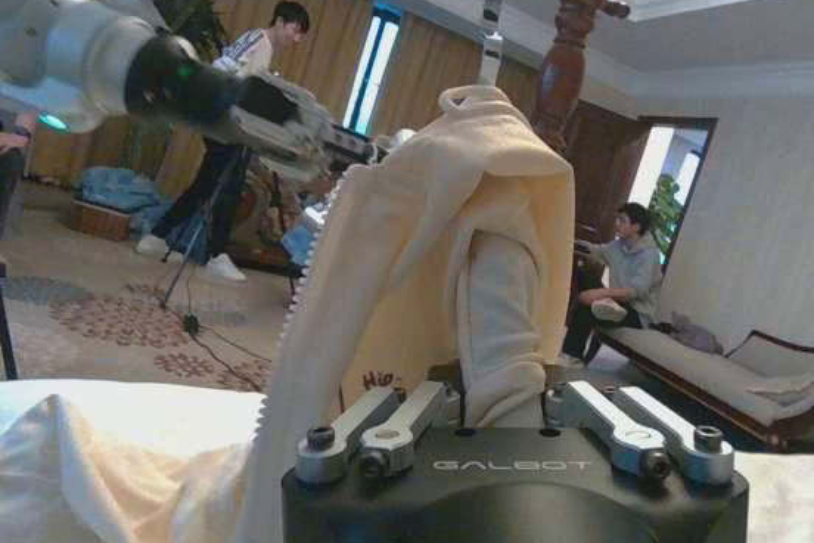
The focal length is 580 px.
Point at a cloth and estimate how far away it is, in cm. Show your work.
Pixel: (634, 263)
Opposite edges: (614, 287), (660, 257)
Span in the image = sqrt((660 - 614)^2 + (287 - 257)^2) = 55 px
True span ≈ 38.5 cm
Depth = focal length * true span / span in the image = 580 * 38.5 / 55 = 406.0 cm
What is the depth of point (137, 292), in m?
2.782
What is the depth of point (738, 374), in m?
3.426
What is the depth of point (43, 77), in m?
0.383
